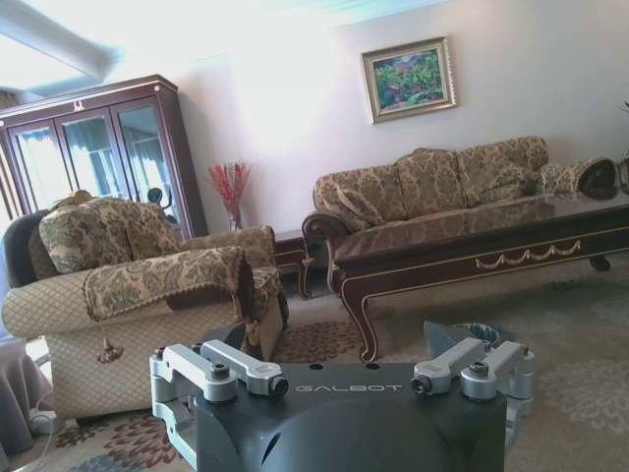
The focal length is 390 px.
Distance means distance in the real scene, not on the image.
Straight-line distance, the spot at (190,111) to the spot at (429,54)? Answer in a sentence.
It comes to 2.31 m.
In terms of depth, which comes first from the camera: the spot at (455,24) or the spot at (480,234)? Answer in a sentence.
The spot at (480,234) is closer.
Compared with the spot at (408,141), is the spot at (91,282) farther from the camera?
nope
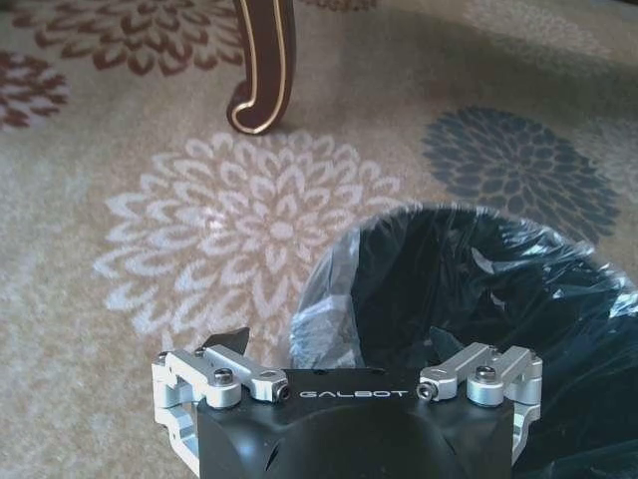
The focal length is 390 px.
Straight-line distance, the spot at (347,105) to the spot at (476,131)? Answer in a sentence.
It comes to 0.26 m.
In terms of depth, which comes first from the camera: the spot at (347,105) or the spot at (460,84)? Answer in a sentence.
The spot at (347,105) is closer.
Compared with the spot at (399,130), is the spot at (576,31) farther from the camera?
yep
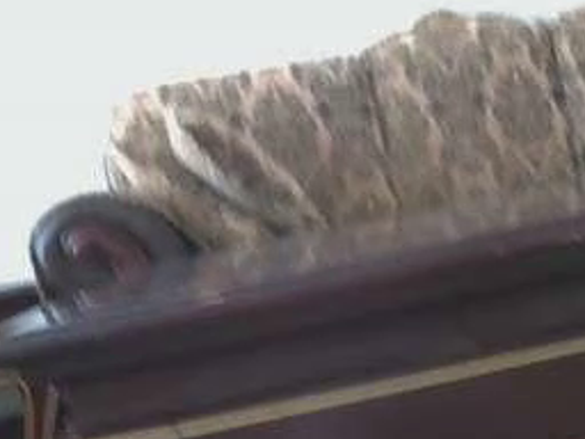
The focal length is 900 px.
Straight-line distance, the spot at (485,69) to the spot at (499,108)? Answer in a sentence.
It comes to 0.12 m.
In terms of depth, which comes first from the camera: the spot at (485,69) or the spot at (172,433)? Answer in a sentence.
The spot at (172,433) is closer.
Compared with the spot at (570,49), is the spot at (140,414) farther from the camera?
nope
